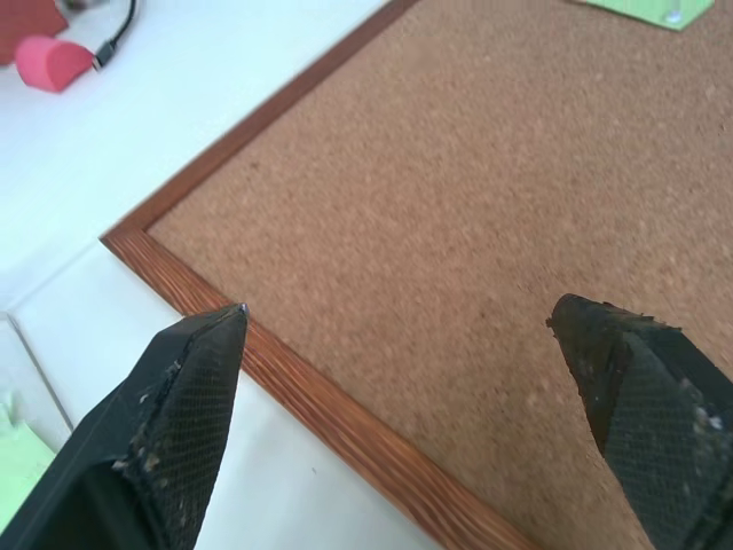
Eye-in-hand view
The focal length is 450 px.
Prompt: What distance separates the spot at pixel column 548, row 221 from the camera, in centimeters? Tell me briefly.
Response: Looks like 18.7 centimeters.

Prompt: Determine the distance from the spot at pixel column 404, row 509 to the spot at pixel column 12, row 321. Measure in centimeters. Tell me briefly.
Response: Approximately 22.3 centimeters.

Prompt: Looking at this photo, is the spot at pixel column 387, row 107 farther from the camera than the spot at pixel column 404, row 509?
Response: Yes

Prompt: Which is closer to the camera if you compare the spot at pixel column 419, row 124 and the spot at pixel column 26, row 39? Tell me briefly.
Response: The spot at pixel column 419, row 124, it seems.

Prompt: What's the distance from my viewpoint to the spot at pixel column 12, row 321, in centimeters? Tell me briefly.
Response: 23.2 centimeters from the camera.

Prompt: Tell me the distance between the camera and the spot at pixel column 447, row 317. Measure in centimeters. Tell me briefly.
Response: I'd say 17.2 centimeters.

